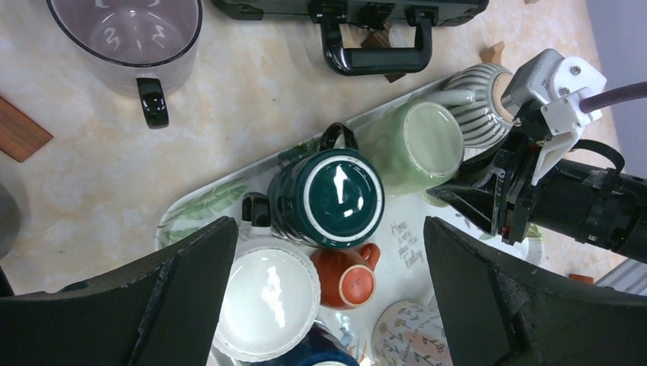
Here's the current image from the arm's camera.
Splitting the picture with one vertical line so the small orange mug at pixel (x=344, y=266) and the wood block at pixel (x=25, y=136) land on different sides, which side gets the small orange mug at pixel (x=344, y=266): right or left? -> right
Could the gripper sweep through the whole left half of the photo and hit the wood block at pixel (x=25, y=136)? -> yes
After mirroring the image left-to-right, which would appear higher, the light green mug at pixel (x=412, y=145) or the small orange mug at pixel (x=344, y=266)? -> the light green mug
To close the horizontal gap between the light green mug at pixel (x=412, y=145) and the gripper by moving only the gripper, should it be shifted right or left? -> right
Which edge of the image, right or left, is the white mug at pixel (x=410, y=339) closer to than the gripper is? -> right
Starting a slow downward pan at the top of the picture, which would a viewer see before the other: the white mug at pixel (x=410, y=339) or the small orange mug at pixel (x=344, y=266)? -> the small orange mug
